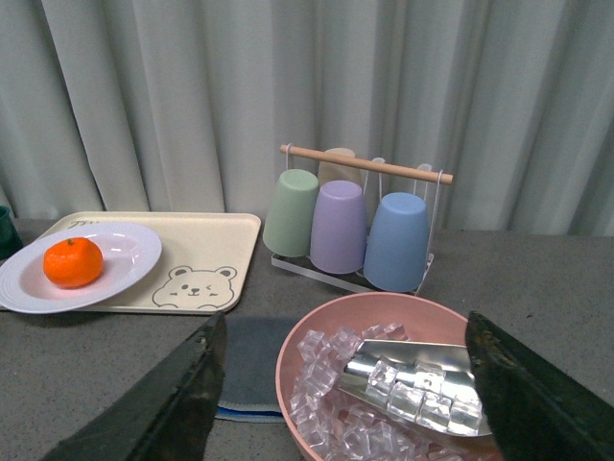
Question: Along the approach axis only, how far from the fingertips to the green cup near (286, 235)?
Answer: Around 14.9 in

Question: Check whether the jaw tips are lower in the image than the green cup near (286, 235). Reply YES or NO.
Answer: YES

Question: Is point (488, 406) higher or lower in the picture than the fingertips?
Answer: Lower

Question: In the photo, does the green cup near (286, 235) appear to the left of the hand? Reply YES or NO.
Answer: YES

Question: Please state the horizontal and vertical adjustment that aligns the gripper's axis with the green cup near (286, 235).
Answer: 1.5 in to the left, 7.7 in down

